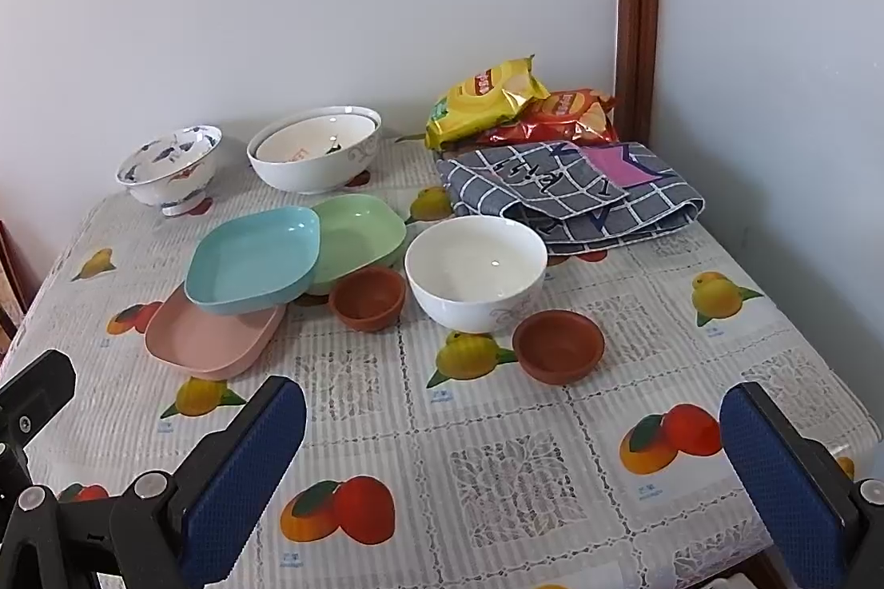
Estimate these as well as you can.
(1) So in this shot, is the pink plate @ column 207, row 345 right or left of the green plate @ column 363, row 229?
Solution: Left
(2) To get the green plate @ column 363, row 229 onto the pink plate @ column 207, row 345, is the required image direction down or up?
Solution: Down
(3) right or left: where does the plain white bowl @ column 473, row 269 have to go to get to the blue plate @ column 256, row 262?
Solution: Left
(4) Can you tell me if the plain white bowl @ column 473, row 269 is too wide for a gripper that opens to 16 cm?
Solution: No
